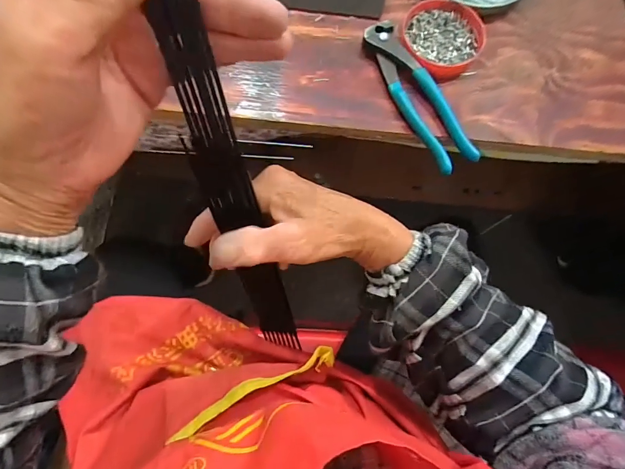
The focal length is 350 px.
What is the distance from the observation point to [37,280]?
160 millimetres

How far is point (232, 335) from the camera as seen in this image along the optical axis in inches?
15.69

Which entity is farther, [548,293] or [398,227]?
[548,293]

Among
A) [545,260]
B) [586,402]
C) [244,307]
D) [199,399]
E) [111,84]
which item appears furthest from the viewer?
[545,260]

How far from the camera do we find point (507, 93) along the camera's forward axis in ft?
1.165

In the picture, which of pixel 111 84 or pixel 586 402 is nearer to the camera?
pixel 111 84

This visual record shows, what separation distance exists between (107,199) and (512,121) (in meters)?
1.078

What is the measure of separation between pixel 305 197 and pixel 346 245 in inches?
1.74

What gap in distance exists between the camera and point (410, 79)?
1.127 ft

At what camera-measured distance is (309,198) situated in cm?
24.2

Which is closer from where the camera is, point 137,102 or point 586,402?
point 137,102

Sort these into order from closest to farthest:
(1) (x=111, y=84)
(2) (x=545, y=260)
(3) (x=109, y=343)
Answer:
(1) (x=111, y=84)
(3) (x=109, y=343)
(2) (x=545, y=260)

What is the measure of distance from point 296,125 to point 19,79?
0.814 ft

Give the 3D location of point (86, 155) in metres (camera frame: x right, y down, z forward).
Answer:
(-0.102, -0.036, 0.159)

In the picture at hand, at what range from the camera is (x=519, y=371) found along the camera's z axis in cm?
24.1

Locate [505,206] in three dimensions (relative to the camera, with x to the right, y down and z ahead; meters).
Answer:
(0.652, -0.094, 1.190)

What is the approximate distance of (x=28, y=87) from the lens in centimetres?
11.9

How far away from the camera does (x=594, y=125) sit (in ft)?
1.129

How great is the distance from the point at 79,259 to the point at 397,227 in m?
0.203

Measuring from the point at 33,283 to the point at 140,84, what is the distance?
10.8cm

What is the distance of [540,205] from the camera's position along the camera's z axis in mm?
1064

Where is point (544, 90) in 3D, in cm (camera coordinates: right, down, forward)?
(23.3, -14.4, 35.4)

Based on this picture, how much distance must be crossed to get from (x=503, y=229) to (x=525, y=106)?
102.1 cm
